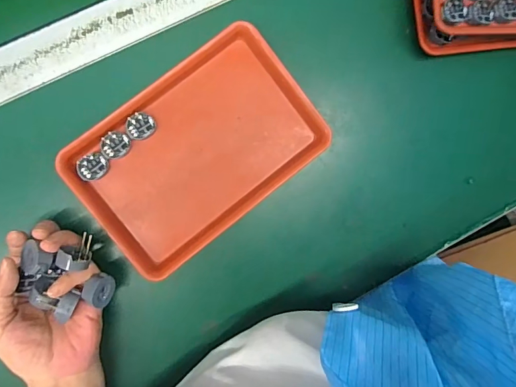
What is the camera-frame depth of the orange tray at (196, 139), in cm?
39.5
